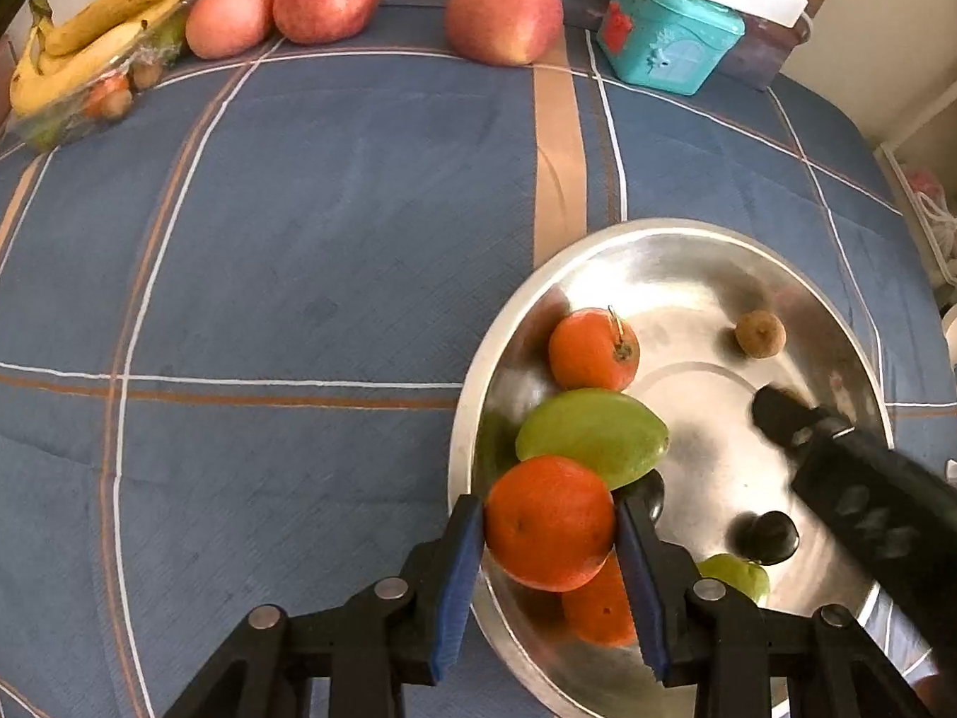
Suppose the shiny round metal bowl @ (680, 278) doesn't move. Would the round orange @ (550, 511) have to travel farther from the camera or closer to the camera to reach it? farther
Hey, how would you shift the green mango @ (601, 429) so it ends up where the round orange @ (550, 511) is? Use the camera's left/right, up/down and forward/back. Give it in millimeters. left: 17 mm, down: 19 mm and back: 29 mm
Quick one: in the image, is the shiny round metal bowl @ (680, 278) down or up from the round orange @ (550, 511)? up
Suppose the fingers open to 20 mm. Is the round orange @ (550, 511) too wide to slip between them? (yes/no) yes
